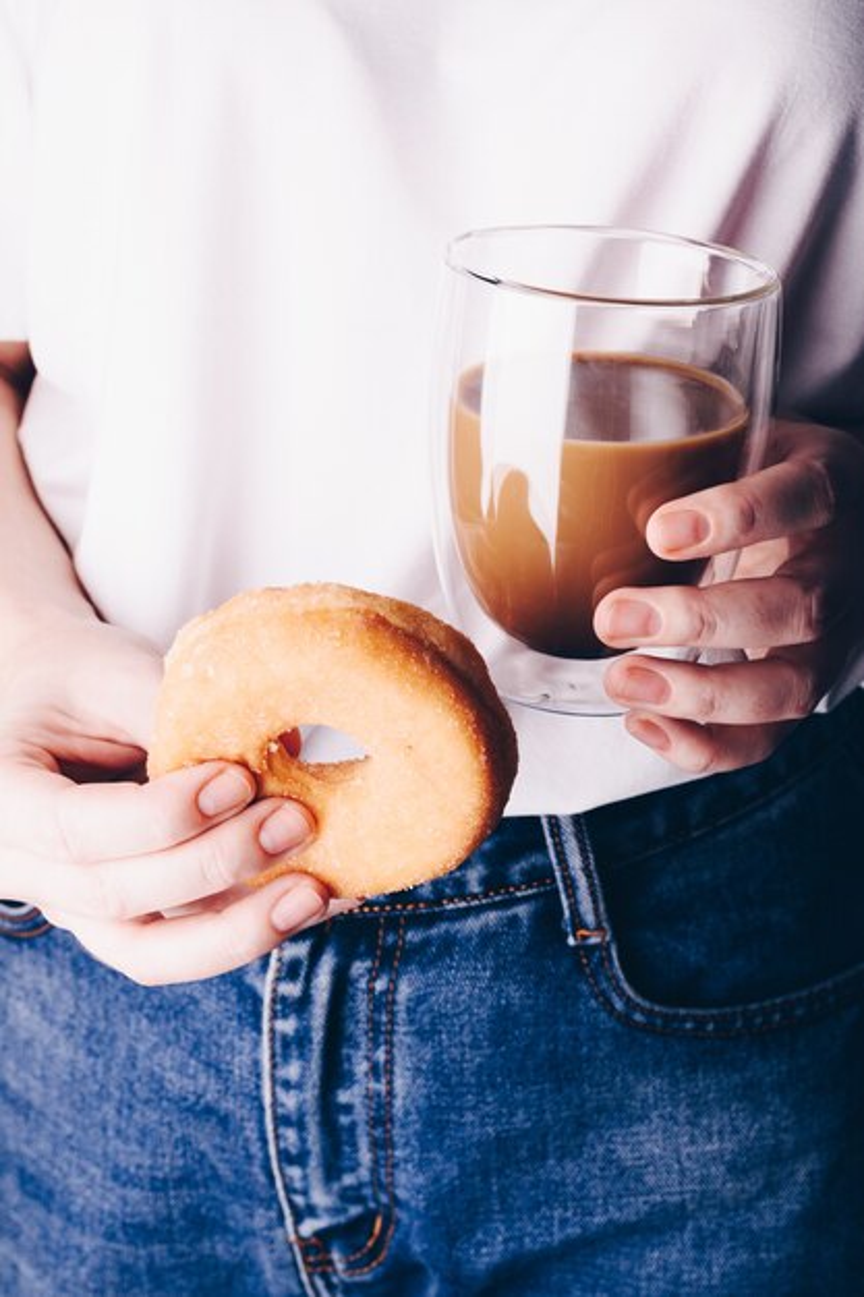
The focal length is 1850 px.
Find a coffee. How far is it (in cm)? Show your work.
Position in the image: (593, 492)
Edges: (479, 601), (705, 371)
Size in pixels = √((705 - 479)² + (601 - 371)²) = 322 px
Actual size ≈ 7.8 cm
Depth = focal length × actual size / size in pixels = 1850 × 7.8 / 322 = 44.8 cm
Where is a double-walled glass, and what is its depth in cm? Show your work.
Position in the image: (587, 429)
Edges: (504, 695), (649, 235)
Size in pixels = √((649 - 504)² + (695 - 235)²) = 482 px
Actual size ≈ 11.7 cm
Depth = focal length × actual size / size in pixels = 1850 × 11.7 / 482 = 44.9 cm
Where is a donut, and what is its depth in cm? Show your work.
Position in the image: (363, 701)
Edges: (181, 630), (500, 813)
Size in pixels = √((500 - 181)² + (813 - 630)²) = 368 px
Actual size ≈ 9.0 cm
Depth = focal length × actual size / size in pixels = 1850 × 9.0 / 368 = 45.2 cm
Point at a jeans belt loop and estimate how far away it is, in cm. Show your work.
Position in the image: (577, 879)
Edges: (562, 817), (591, 943)
Size in pixels = √((591 - 562)² + (943 - 817)²) = 129 px
Actual size ≈ 3.7 cm
Depth = focal length × actual size / size in pixels = 1850 × 3.7 / 129 = 53.1 cm
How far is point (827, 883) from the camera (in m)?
0.599
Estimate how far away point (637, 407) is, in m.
0.441
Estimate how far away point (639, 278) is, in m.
0.484
